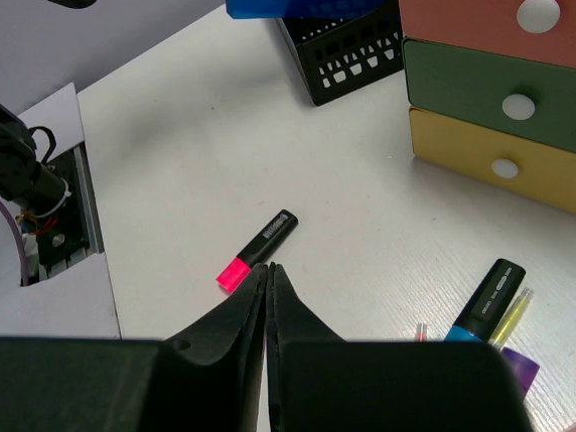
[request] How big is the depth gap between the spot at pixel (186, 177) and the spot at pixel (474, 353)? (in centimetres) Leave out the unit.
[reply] 48.5
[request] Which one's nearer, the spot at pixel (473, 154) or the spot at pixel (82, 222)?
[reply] spot at pixel (473, 154)
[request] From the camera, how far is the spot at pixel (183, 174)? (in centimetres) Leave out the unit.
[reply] 52.4
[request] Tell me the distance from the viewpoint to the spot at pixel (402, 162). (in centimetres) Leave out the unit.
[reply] 42.6
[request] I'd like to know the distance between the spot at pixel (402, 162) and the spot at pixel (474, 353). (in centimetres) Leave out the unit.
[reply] 41.2
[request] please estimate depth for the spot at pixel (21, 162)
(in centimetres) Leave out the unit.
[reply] 47.0
